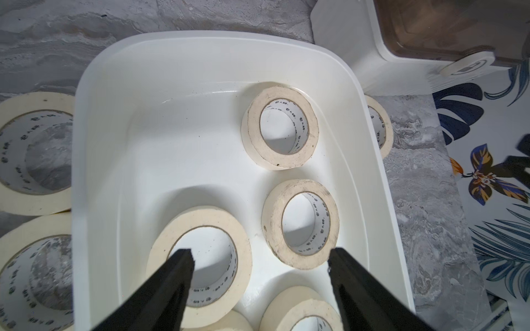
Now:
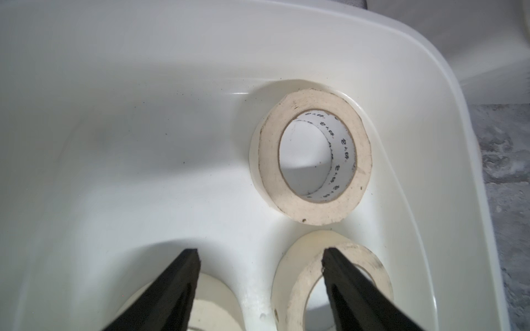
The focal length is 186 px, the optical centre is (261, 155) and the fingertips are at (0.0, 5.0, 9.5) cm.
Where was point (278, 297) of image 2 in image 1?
[265, 216]
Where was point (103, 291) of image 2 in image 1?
[153, 216]
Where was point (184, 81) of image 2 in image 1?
[198, 84]
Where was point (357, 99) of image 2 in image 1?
[307, 92]
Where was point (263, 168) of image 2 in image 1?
[251, 133]
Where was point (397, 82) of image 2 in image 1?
[326, 80]
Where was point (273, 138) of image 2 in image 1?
[256, 115]
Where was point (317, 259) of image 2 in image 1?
[287, 188]
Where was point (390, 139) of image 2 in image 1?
[330, 116]
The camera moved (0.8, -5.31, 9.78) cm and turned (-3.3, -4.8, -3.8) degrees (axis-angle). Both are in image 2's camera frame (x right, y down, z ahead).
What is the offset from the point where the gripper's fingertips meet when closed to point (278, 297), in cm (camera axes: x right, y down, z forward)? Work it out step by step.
Same point in image 1: (265, 216)
Lens distortion: small
With the camera's turn undone = (265, 216) rotated by (3.3, 4.8, 3.8) degrees = (277, 205)
Shift in y = 205 - 297 = -92 px
Pixels from centre = 205 - 155 = 50 px
Depth = (focal length * move down - pixels from centre * move ahead) / shift = (186 * (-5.31) - 50 * 9.78) / (-92) = (-987.66 - 489) / (-92) = -1476.66 / (-92) = 16.1 cm
Right of the camera: about 1.5 cm
Down from the camera: about 11.6 cm
From the fingertips = (right, down, depth) - fingertips = (1.5, 11.6, 16.1) - (0.0, 5.0, 9.5) = (1.5, 6.6, 6.6) cm
Is that point where the fingertips would close? no
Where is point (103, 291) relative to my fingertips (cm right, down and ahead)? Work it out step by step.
Same point in image 1: (153, 216)
Lens distortion: small
With the camera's turn undone = (153, 216) rotated by (3.3, 4.8, 3.8) degrees = (171, 196)
Shift in y = 196 - 291 = -95 px
Pixels from centre = 196 - 155 = 41 px
Depth = (focal length * move down - pixels from centre * move ahead) / shift = (186 * (-5.31) - 41 * 9.78) / (-95) = (-987.66 - 400.98) / (-95) = -1388.64 / (-95) = 14.6 cm
Right of the camera: about -12.4 cm
Down from the camera: about 10.0 cm
From the fingertips = (right, down, depth) - fingertips = (-12.4, 10.0, 14.6) - (0.0, 5.0, 9.5) = (-12.4, 5.0, 5.1) cm
Is that point where the fingertips would close? no
